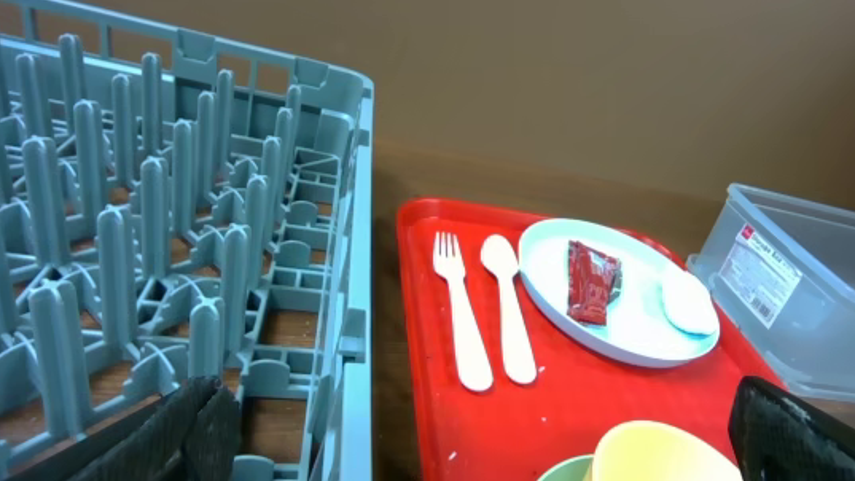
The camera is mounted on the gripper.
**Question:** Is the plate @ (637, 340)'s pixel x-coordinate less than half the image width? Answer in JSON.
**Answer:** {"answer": "no"}

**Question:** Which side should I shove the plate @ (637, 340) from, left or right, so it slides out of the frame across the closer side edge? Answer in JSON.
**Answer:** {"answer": "left"}

